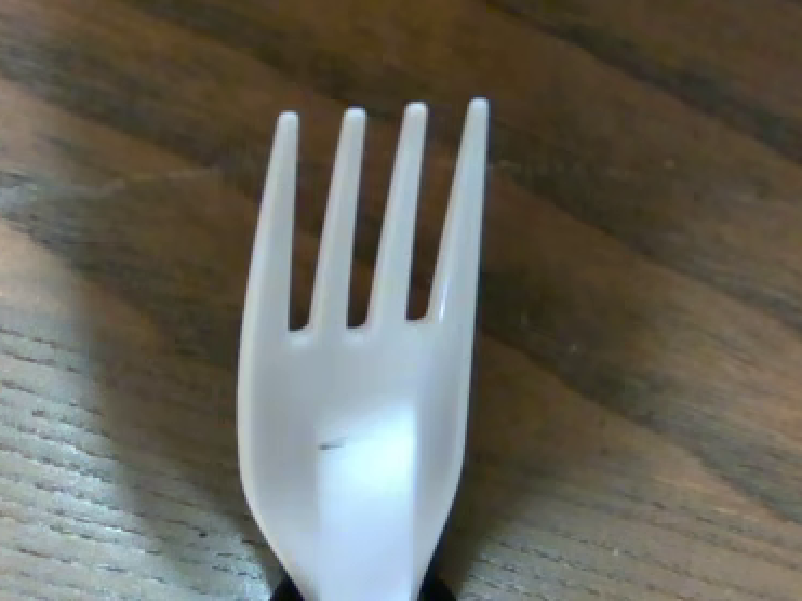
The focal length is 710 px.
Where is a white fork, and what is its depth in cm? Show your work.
Location: (351, 390)
Edge pixels: (239, 414), (463, 433)
Size in the image = sqrt((463 - 239)^2 + (433 - 414)^2) = 225 px
Physical size ≈ 2.6 cm
Depth = focal length * physical size / size in the image = 710 * 2.6 / 225 = 8.2 cm
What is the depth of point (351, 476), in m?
0.081
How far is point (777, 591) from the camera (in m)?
0.095
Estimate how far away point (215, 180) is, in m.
0.071
